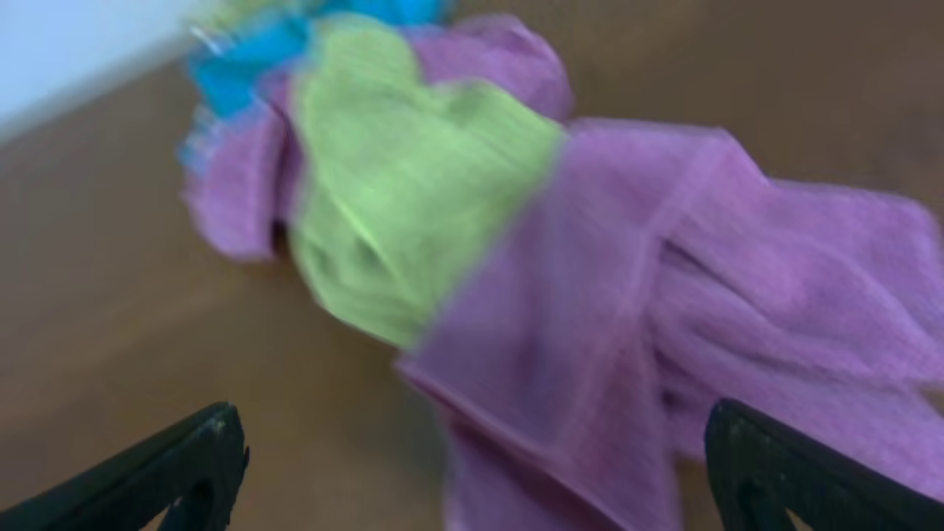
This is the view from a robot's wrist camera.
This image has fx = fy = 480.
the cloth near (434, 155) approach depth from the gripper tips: 6.5 inches.
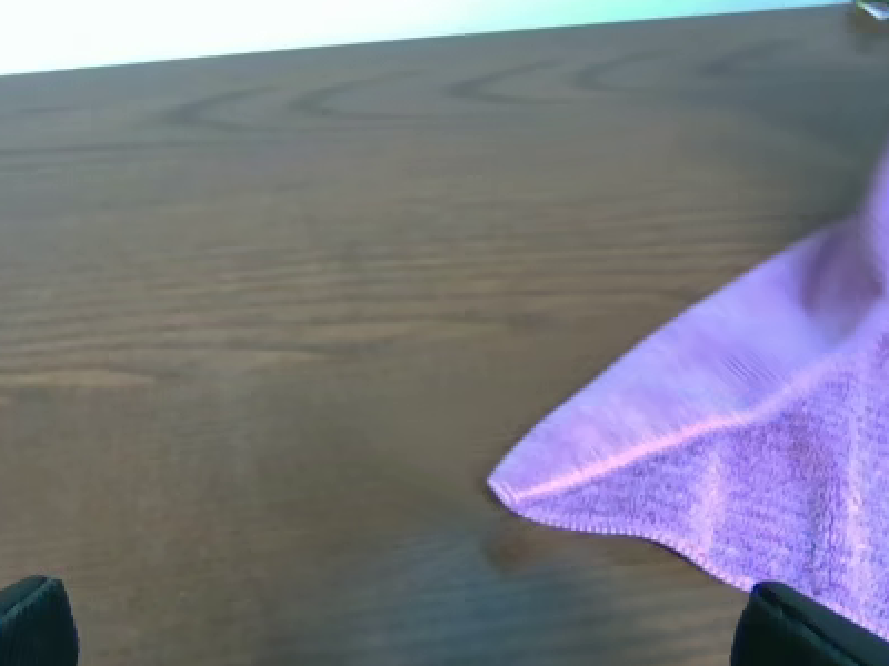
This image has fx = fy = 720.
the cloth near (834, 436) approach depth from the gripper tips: 6.9 inches.
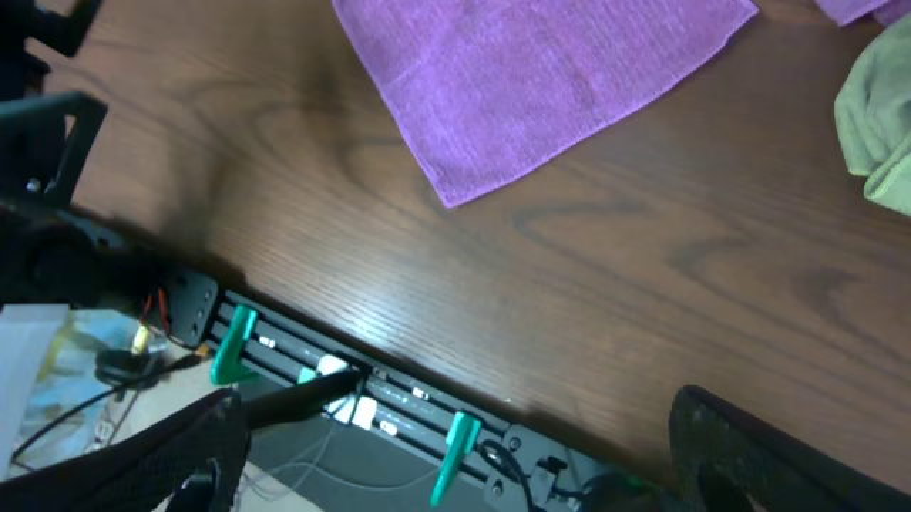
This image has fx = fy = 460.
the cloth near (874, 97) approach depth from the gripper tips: 10.9 inches.
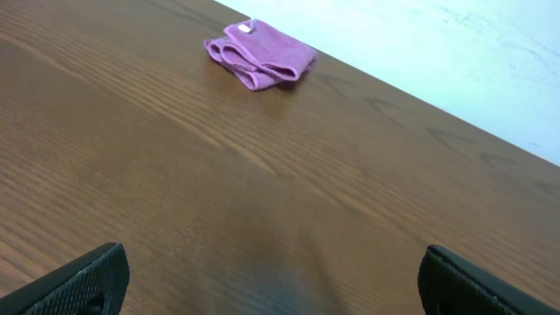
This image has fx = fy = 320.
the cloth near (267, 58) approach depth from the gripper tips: 14.4 inches.
